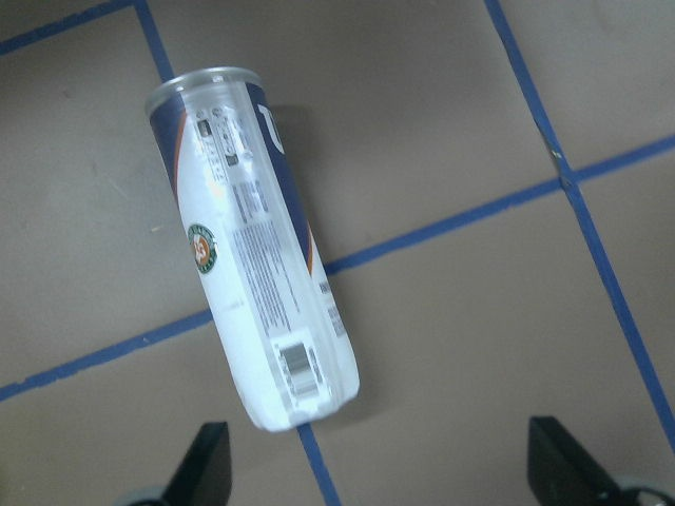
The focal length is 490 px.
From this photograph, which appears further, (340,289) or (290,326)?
(340,289)

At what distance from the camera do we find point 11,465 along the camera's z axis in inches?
13.29

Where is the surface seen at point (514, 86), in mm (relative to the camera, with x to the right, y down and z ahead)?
(126, -121, 351)

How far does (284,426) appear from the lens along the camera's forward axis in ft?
0.897

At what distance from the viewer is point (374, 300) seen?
13.51 inches

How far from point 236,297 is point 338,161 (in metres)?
0.131

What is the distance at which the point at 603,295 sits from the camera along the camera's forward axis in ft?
1.124

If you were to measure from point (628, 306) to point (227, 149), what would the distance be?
0.951 ft

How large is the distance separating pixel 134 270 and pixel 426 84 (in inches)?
9.68

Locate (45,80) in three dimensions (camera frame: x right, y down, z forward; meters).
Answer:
(-0.212, -0.126, 0.352)

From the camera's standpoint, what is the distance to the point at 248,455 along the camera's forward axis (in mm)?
338

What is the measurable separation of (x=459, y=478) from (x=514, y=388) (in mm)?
72

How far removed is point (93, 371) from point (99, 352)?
0.014 meters

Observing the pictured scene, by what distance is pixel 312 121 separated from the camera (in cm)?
35.0

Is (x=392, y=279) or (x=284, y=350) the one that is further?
(x=392, y=279)

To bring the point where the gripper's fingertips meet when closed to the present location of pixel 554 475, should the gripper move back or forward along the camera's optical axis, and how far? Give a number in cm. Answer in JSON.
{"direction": "back", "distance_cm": 3.3}

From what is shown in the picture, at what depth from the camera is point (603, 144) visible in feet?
1.143

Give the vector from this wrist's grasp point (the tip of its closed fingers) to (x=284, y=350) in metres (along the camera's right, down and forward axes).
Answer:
(-0.042, -0.005, 0.107)

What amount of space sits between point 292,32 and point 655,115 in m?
0.268

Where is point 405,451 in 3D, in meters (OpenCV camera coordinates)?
(0.046, 0.136, 0.337)

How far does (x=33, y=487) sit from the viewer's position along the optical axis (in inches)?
13.26

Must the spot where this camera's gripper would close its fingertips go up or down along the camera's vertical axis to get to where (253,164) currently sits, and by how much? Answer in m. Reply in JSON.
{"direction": "up", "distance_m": 0.109}

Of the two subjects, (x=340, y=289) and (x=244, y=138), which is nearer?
(x=244, y=138)

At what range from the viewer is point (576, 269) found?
0.344 metres

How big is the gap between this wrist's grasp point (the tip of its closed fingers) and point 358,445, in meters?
0.192
